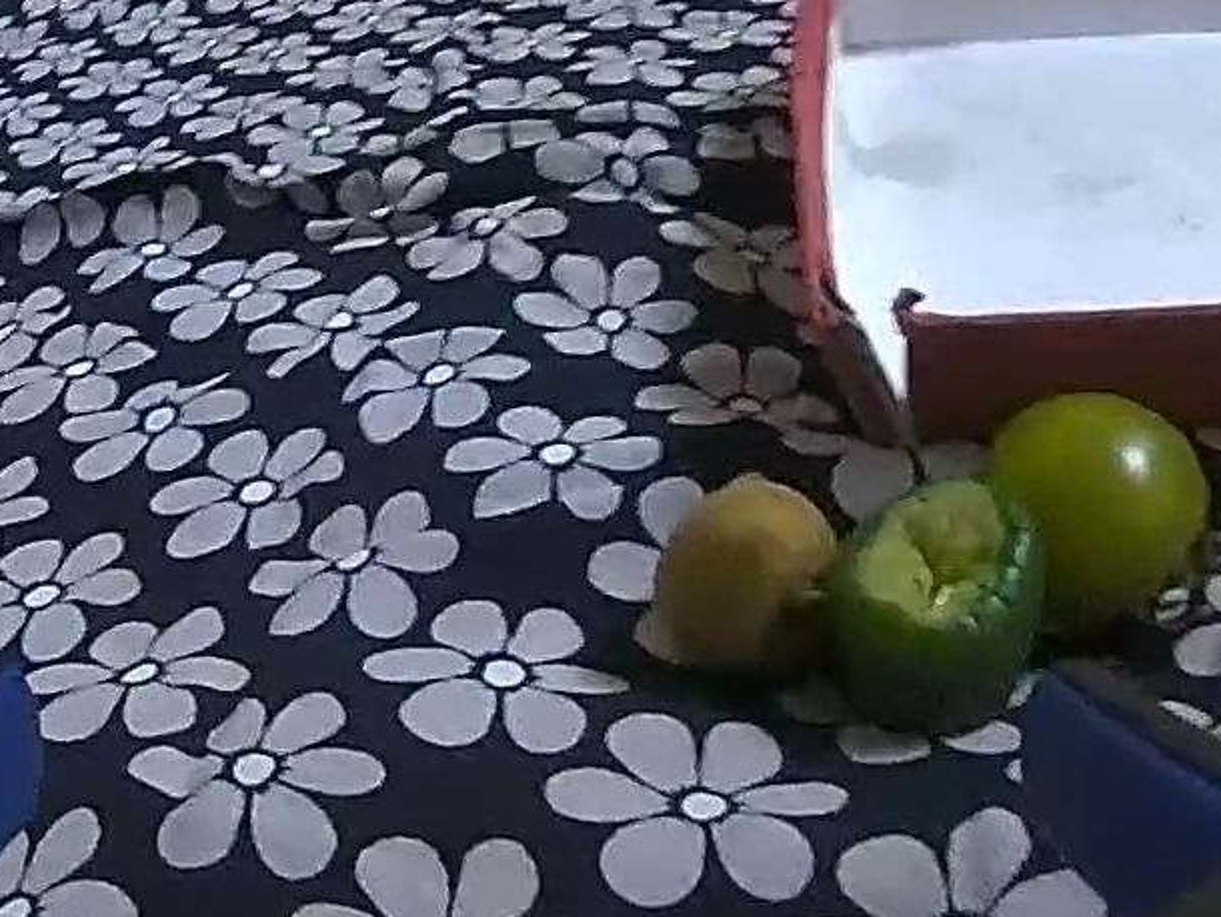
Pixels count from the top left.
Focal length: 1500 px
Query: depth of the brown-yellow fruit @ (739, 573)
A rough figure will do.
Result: Looks like 8 inches.
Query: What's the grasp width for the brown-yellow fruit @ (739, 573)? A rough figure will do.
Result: Maybe 1 inch.
